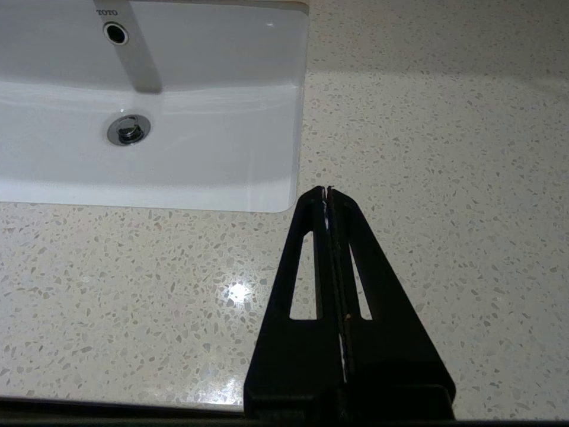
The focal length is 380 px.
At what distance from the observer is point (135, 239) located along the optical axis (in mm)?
283

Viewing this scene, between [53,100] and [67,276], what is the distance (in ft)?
1.17

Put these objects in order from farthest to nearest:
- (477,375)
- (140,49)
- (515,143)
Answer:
(140,49), (515,143), (477,375)

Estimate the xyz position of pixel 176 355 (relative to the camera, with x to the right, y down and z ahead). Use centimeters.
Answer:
(-6.4, 8.5, 23.0)

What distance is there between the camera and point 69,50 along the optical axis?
50.1 cm

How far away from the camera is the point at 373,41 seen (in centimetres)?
42.9

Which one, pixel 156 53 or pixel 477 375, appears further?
pixel 156 53

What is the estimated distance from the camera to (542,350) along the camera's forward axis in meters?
0.22

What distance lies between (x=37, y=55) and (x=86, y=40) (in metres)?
0.07

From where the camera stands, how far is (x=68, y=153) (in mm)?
455

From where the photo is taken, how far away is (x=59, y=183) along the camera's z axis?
0.43 meters

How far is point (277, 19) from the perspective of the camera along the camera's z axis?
18.06 inches

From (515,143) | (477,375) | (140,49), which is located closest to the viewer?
(477,375)

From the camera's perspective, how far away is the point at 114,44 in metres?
0.49

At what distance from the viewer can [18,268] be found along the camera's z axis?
273mm

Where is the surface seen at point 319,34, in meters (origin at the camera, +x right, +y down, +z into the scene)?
(0.042, -0.210, 0.445)

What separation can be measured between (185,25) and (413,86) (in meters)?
0.29

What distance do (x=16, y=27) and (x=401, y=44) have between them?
0.48 meters

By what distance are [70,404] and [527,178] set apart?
0.35 metres

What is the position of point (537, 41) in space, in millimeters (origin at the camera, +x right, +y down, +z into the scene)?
(284, -193, 414)

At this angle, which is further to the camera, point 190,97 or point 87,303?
point 190,97

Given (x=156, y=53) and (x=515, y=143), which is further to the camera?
(x=156, y=53)

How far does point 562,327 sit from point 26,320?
0.34 meters
